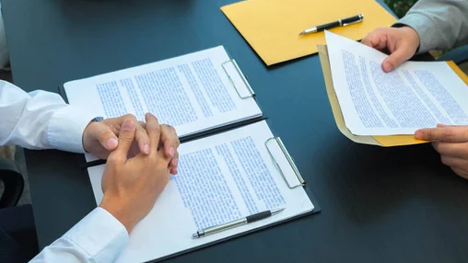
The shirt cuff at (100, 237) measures 0.2 ft across.
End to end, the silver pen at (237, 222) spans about 0.4 ft.
